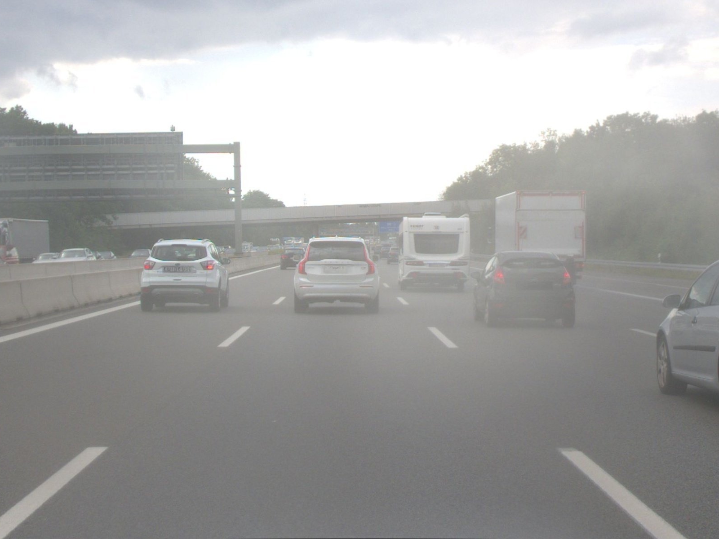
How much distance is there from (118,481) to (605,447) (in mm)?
3863

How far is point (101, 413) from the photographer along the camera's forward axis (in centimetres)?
1398

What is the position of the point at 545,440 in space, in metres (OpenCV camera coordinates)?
(1.47, 1.34, 12.16)

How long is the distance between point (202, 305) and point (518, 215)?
22.5 m

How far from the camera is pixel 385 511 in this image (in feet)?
29.1

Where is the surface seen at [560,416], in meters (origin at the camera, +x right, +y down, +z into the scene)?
(1.81, 1.32, 13.89)

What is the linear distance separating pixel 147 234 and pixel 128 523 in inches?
1004

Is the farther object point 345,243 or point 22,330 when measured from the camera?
point 345,243

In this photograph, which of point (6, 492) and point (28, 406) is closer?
point (6, 492)

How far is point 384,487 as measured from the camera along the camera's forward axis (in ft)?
32.1

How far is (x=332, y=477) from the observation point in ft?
33.5

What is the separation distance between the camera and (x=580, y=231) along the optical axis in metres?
54.1

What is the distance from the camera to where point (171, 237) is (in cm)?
3372

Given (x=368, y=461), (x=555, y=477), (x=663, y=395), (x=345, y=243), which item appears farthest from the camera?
(x=345, y=243)

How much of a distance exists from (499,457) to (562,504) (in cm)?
202

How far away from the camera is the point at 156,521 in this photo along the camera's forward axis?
8500 millimetres

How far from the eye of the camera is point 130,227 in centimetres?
3337

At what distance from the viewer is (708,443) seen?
1216 centimetres

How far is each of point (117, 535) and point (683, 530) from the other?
3040 millimetres

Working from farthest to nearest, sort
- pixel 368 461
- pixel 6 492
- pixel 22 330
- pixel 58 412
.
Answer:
1. pixel 22 330
2. pixel 58 412
3. pixel 368 461
4. pixel 6 492

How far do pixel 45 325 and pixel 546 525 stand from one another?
2118cm

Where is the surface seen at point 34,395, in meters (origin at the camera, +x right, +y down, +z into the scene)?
(-3.30, 1.27, 15.61)
